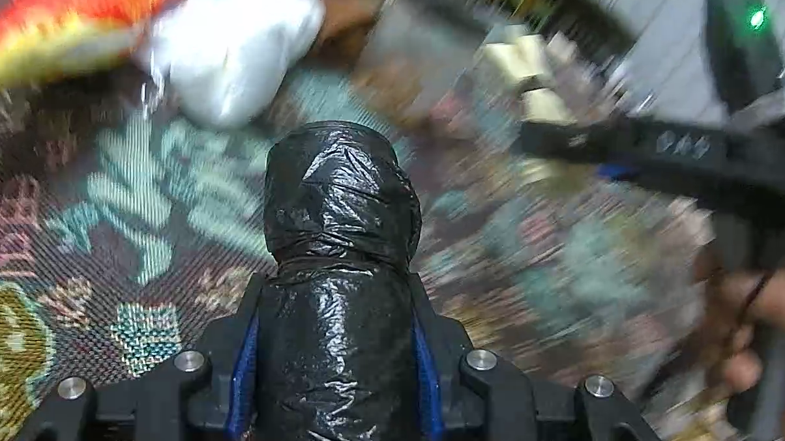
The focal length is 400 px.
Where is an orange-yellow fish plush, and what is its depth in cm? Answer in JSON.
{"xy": [60, 29], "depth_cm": 15.8}
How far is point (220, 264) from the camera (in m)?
0.196
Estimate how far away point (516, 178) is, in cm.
36.7
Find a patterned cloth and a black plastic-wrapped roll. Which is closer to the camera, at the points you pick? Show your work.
Patterned cloth: pixel (100, 227), depth ≈ 17.9 cm
Black plastic-wrapped roll: pixel (336, 388), depth ≈ 8.0 cm
Compare the depths: 8.0 < 17.9
Answer: black plastic-wrapped roll
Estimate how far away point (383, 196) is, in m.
0.115
